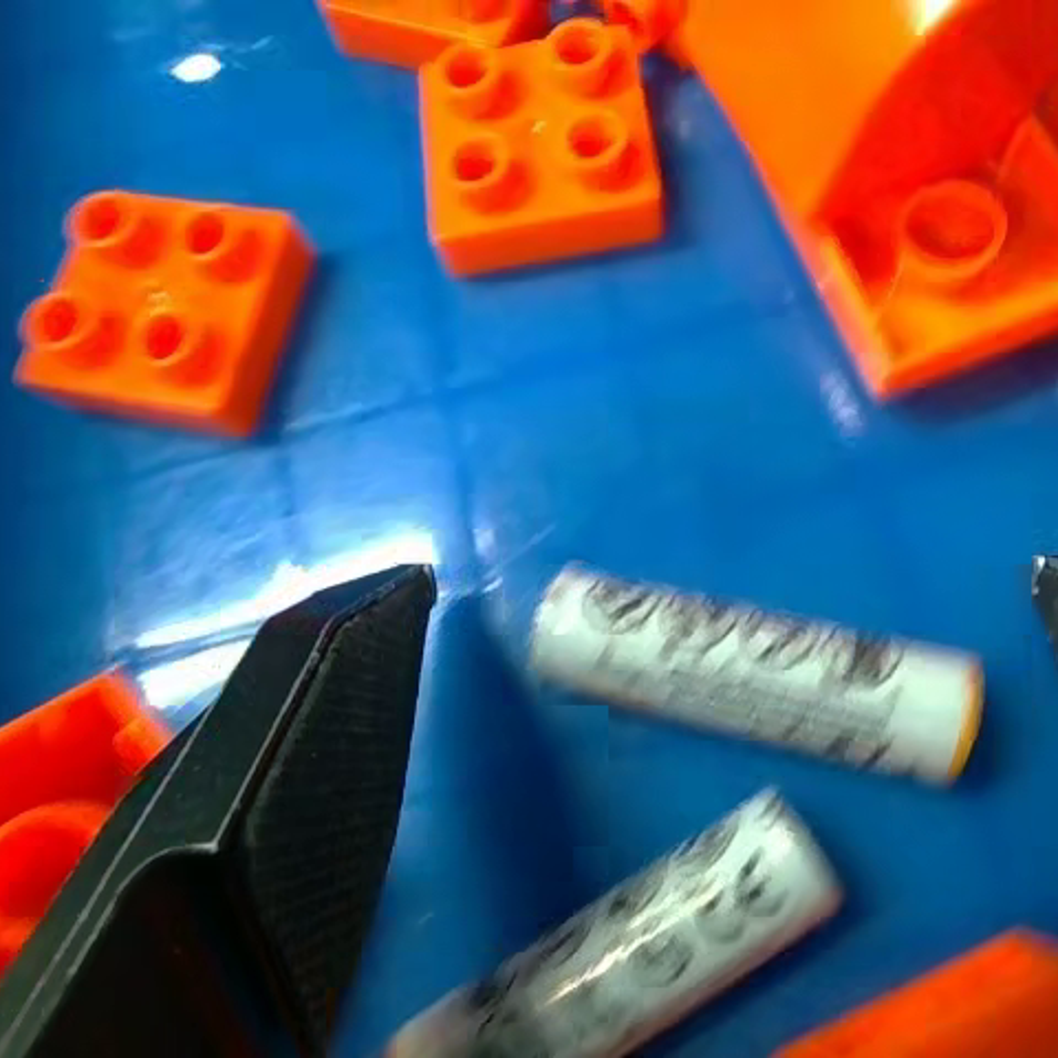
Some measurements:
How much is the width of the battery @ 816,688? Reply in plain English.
About 1.4 centimeters, judging by the image.
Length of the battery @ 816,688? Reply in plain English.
Around 5.0 centimeters long.
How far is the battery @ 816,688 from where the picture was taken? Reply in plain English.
Maybe 9.6 centimeters.
